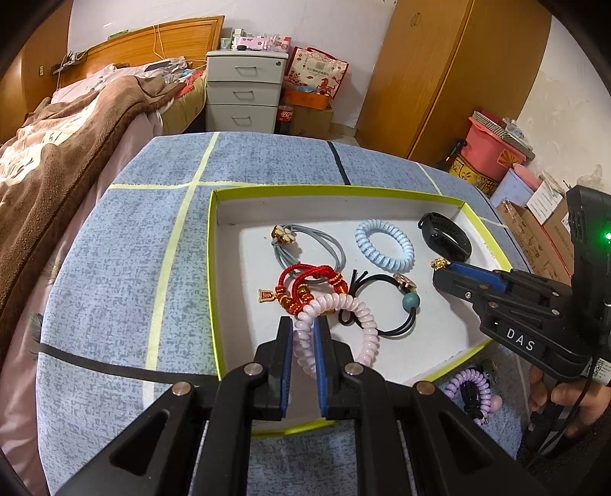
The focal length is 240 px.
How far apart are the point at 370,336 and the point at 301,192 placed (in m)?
0.115

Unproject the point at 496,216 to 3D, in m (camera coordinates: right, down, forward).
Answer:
(0.353, -0.083, 0.312)

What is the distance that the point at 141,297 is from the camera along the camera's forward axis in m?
0.125

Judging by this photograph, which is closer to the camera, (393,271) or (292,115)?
(393,271)

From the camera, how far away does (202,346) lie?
118 millimetres

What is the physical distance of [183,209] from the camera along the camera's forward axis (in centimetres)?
17.6

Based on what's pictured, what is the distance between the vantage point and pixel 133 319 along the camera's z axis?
0.376 ft

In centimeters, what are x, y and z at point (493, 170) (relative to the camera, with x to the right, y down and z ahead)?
(87.3, -41.9, 73.8)

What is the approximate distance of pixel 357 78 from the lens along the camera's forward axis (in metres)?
1.243

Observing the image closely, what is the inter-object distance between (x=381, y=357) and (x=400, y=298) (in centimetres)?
5.1

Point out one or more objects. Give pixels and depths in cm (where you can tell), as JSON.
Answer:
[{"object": "blue tablecloth", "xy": [115, 267], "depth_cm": 13.0}, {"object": "white tray", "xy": [229, 214], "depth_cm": 16.8}, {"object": "pink coil hair tie", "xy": [336, 324]}, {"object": "purple coil tie", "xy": [472, 385]}, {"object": "red cord bracelet", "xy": [302, 287]}]

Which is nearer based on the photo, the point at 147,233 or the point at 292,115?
the point at 147,233

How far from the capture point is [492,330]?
0.320ft

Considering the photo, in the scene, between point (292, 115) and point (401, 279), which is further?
point (292, 115)

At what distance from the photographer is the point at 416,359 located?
0.447ft

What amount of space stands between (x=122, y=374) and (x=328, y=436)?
0.121 metres

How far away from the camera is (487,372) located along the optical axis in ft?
0.418

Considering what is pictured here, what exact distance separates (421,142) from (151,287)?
1.137 m
